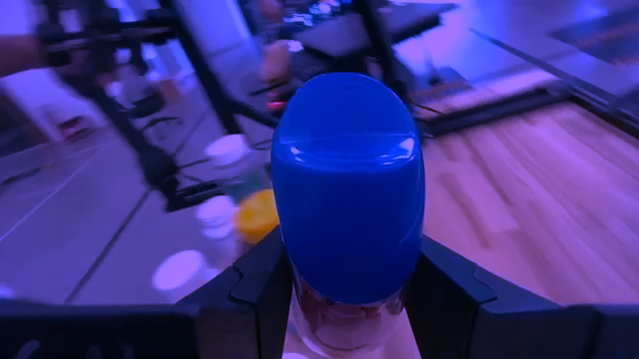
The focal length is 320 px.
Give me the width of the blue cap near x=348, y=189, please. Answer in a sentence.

My estimate is 3.5 cm.

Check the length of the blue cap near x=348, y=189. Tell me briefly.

Looks like 5.9 cm.

